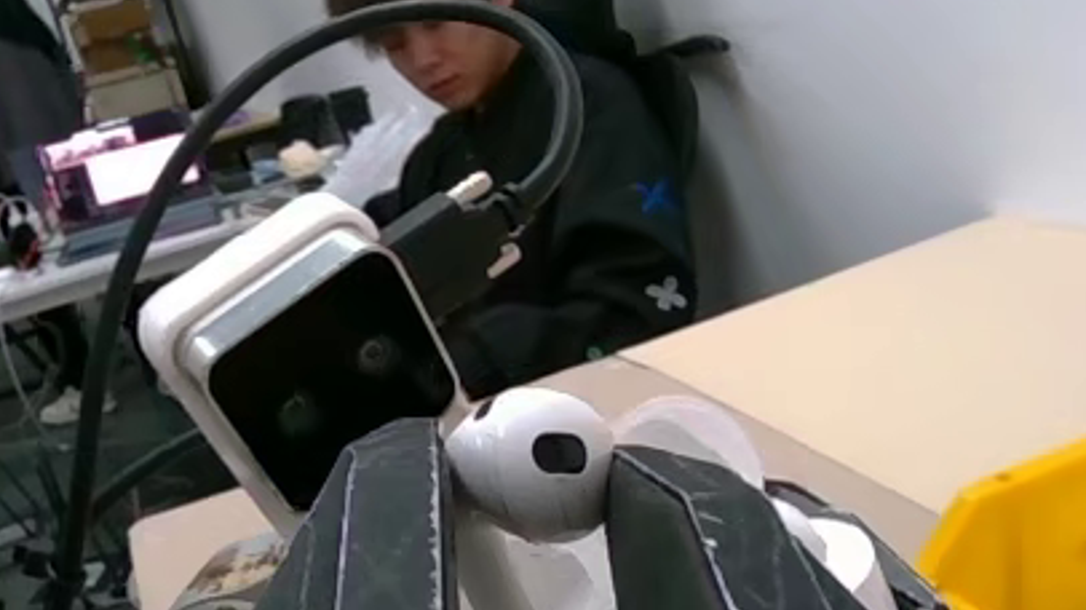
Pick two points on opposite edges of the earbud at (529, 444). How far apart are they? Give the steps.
Real size ≈ 1.5 cm
Opposite edges: (529, 389), (529, 539)
Size in pixels = 539 − 389 = 150 px
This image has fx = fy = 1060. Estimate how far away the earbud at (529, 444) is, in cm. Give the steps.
Depth = focal length × real size ÷ size in pixels = 1060 × 1.5 ÷ 150 = 10.6 cm
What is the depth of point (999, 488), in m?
0.407
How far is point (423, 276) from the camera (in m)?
0.212
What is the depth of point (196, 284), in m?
0.191
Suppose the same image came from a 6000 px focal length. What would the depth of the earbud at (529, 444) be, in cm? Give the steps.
Depth = focal length × real size ÷ size in pixels = 6000 × 1.5 ÷ 150 = 60.0 cm
